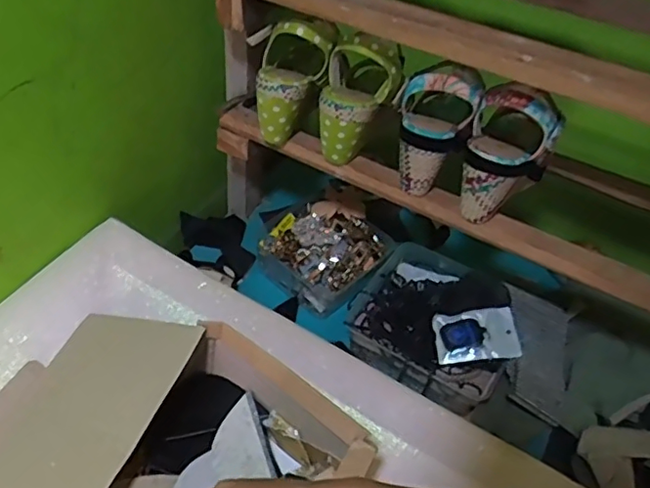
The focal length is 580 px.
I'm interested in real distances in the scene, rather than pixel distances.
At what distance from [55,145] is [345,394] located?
414 millimetres

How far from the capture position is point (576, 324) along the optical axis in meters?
0.806

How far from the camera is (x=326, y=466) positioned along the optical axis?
0.543 metres

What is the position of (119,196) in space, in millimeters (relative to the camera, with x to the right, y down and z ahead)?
(-279, -65, 761)

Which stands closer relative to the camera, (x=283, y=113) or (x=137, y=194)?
(x=283, y=113)

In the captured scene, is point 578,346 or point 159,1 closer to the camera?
point 159,1

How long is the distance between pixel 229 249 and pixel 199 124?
0.195 metres

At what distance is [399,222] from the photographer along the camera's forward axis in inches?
38.20

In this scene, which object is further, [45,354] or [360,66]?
[360,66]

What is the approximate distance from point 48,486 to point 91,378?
0.345 ft

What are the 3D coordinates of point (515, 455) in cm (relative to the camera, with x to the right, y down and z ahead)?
(18.2, 20.4, 59.2)

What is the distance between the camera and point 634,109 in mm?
516

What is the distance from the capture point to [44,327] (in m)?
0.623

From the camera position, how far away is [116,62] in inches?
25.77

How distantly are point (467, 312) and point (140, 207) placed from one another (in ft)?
1.540

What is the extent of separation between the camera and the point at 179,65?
0.754 m

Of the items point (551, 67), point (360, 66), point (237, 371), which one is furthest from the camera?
point (360, 66)

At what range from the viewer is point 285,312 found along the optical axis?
845 millimetres

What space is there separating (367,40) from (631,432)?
555mm

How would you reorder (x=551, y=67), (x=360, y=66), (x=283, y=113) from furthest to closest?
(x=360, y=66)
(x=283, y=113)
(x=551, y=67)

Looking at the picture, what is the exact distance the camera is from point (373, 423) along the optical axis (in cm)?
60.0

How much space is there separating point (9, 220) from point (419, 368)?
1.679ft

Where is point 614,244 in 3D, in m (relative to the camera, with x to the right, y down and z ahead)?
(0.432, 0.001, 0.929)
